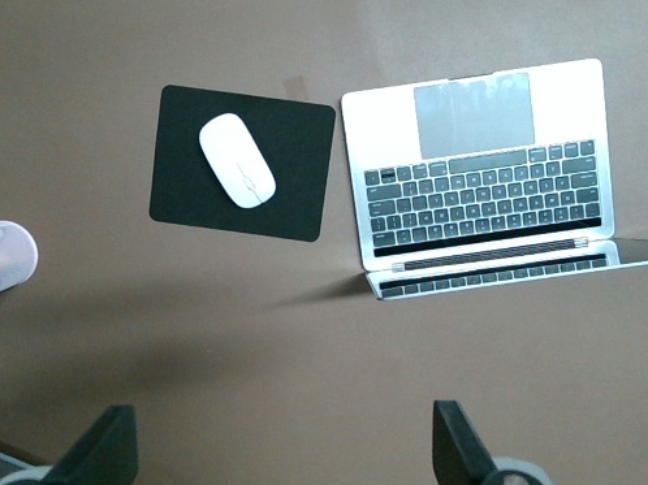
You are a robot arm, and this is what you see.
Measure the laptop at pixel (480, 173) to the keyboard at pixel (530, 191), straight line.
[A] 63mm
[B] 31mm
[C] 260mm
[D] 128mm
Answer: [A] 63mm
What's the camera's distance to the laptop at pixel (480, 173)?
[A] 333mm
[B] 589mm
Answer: [B] 589mm
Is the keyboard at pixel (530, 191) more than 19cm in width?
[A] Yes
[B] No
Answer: [B] No
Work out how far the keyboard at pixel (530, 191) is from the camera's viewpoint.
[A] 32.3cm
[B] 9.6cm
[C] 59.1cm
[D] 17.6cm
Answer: [C] 59.1cm
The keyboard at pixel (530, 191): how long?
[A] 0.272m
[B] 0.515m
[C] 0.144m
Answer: [A] 0.272m
